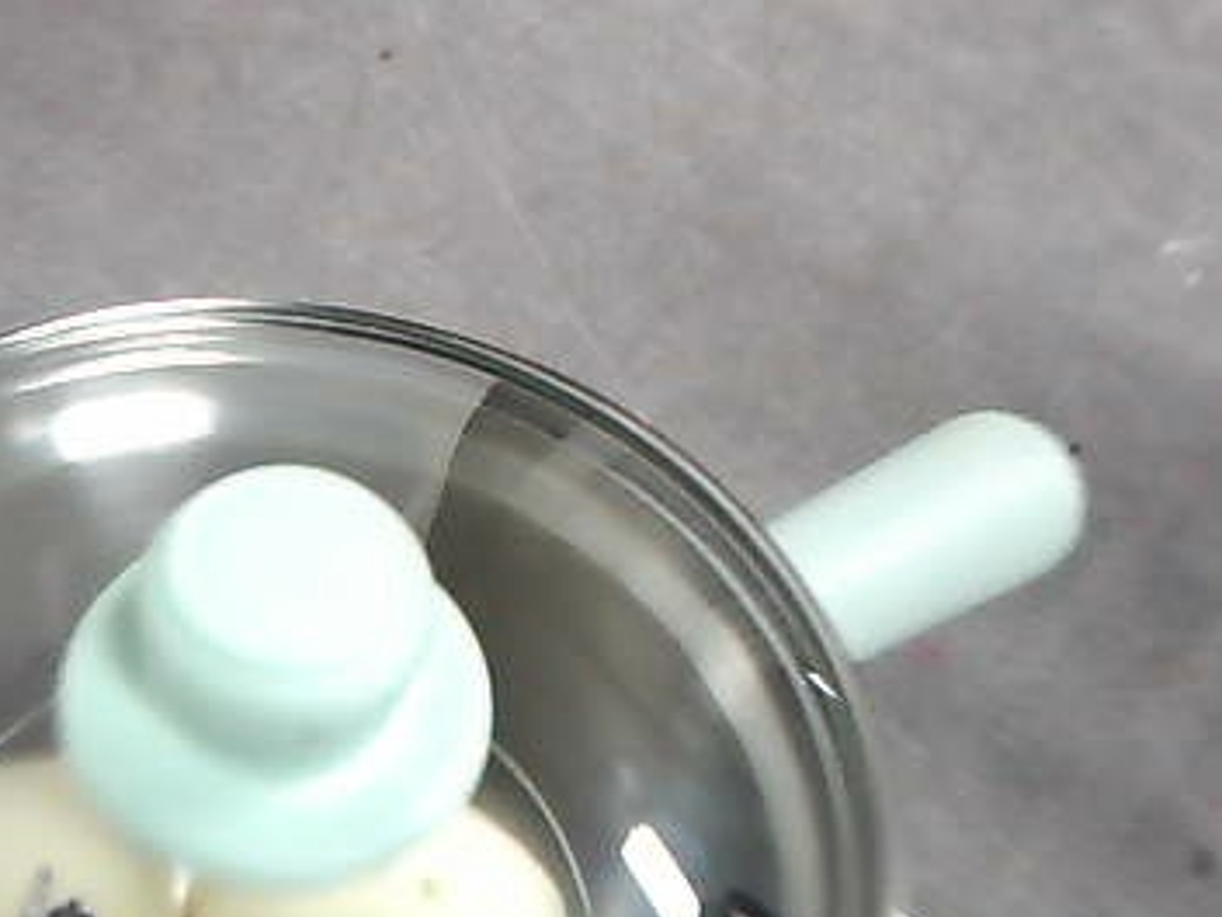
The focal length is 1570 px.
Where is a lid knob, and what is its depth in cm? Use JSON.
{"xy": [272, 686], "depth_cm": 15.7}
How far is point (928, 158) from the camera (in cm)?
51.2
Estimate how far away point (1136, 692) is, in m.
0.399
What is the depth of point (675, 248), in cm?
47.4
